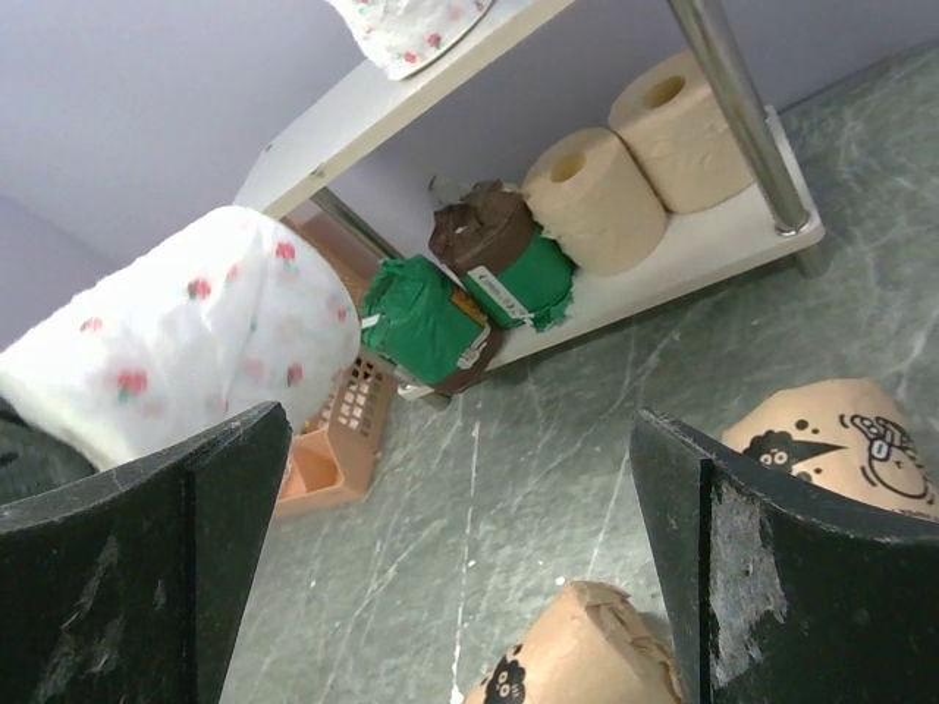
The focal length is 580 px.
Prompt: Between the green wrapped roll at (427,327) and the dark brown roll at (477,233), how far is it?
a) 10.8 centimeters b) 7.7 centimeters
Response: a)

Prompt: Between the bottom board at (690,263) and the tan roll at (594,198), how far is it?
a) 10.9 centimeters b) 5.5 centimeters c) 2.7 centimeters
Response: a)

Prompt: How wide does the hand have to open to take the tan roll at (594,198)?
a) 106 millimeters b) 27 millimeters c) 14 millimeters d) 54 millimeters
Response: a)

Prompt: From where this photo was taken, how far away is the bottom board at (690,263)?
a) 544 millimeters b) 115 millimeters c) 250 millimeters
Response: a)

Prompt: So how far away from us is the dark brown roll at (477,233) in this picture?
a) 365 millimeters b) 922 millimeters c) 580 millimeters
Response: c)

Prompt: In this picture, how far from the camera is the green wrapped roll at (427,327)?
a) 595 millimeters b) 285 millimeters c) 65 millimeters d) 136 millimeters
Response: a)

